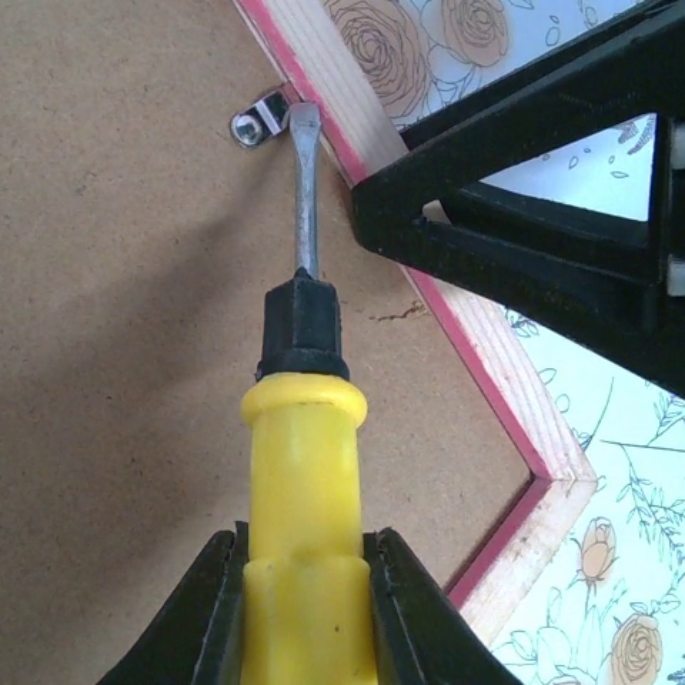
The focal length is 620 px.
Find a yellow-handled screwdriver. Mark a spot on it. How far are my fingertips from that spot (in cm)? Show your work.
Where the fingertips would meet: at (305, 564), depth ≈ 9.5 cm
Yellow-handled screwdriver: at (310, 635), depth ≈ 7.0 cm
Ahead = object depth - fingertip depth = 7.0 - 9.5 = -2.5 cm
Right of the fingertips ≈ 0.0 cm
Down from the fingertips ≈ -0.1 cm
Straight-line distance = √(ahead² + right² + down²) = √((-2.5)² + 0.0² + (-0.1)²) = 2.5 cm
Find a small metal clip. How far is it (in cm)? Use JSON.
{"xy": [259, 122], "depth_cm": 12.8}
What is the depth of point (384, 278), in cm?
14.4
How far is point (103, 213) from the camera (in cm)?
11.2
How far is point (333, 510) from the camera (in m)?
0.08
